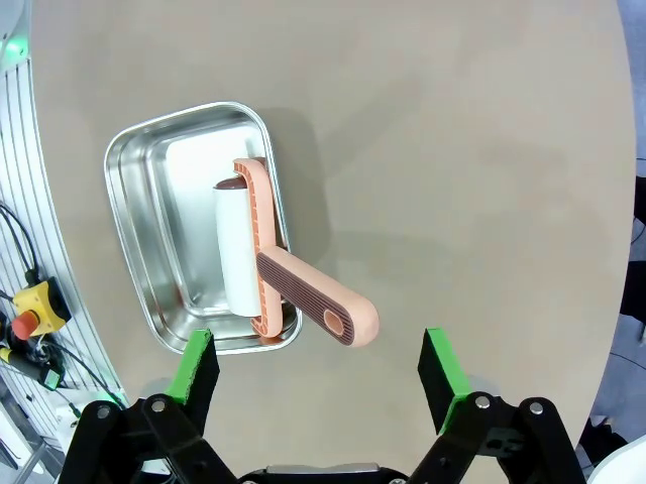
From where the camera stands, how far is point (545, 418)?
0.267ft

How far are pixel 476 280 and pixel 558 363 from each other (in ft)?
0.564

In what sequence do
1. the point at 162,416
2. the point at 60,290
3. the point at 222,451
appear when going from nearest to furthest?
the point at 162,416 < the point at 222,451 < the point at 60,290

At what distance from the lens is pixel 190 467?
0.069 m

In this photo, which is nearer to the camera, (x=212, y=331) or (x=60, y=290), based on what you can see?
(x=212, y=331)

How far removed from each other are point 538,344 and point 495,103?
0.834ft

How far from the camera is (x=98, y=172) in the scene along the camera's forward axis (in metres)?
0.291

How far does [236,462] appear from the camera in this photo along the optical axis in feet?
1.325

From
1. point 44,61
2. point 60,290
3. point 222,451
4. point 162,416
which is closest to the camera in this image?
point 162,416

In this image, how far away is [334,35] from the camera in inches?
10.03

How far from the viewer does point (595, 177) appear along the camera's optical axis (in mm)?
283

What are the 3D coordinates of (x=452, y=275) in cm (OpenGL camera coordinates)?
(11.6, -2.4, -31.7)

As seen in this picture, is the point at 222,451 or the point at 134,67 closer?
the point at 134,67

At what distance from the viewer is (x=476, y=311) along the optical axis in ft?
1.077

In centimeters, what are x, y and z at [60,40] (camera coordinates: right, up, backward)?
(-25.8, 20.4, -24.8)

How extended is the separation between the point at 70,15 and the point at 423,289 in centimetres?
43.6

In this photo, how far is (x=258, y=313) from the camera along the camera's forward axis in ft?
0.909

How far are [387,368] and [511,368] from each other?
0.468 ft

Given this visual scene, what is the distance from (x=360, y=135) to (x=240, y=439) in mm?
358

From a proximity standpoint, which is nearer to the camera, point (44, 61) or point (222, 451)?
point (44, 61)

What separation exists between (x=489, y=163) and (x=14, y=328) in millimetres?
655

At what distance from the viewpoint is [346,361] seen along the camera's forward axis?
34.7 centimetres

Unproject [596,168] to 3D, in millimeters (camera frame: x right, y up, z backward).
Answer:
(264, 77, -280)
